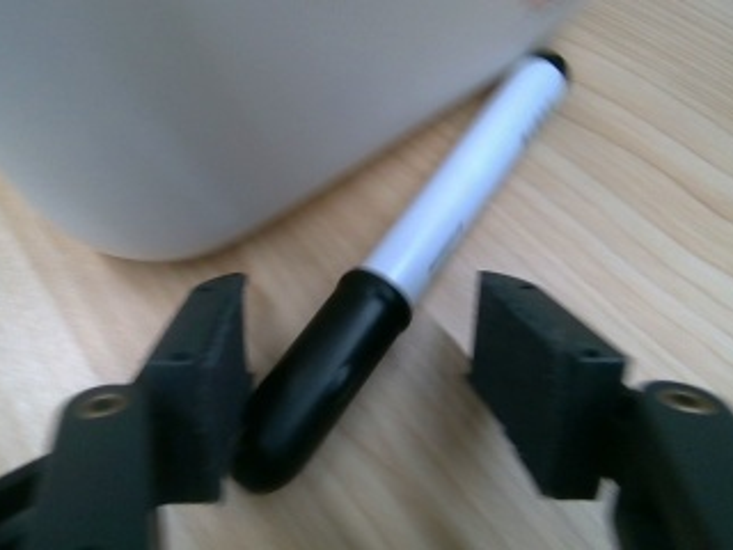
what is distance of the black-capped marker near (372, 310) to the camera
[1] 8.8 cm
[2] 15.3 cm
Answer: [1] 8.8 cm
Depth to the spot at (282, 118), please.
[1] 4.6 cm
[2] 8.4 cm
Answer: [2] 8.4 cm
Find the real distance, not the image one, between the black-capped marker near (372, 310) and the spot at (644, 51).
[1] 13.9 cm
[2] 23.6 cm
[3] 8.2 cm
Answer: [1] 13.9 cm
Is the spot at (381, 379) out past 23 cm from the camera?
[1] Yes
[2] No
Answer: [2] No
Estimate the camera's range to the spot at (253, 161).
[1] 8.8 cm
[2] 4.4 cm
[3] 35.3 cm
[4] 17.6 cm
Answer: [1] 8.8 cm
